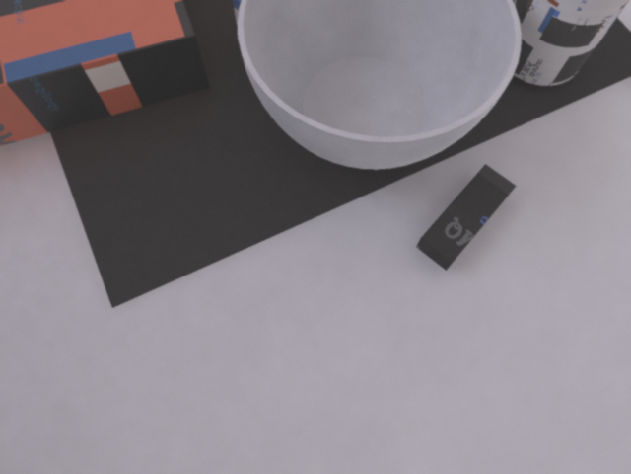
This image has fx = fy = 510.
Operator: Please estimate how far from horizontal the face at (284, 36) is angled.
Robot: 63°
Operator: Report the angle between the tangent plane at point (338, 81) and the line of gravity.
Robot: 90°
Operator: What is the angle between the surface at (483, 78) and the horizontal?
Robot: 70°
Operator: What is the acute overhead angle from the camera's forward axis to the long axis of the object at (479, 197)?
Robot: 40°
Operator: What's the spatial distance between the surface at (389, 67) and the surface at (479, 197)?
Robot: 101 mm
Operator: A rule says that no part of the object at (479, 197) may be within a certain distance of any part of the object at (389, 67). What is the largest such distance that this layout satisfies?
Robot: 26 mm
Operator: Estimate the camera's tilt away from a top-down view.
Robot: 22°
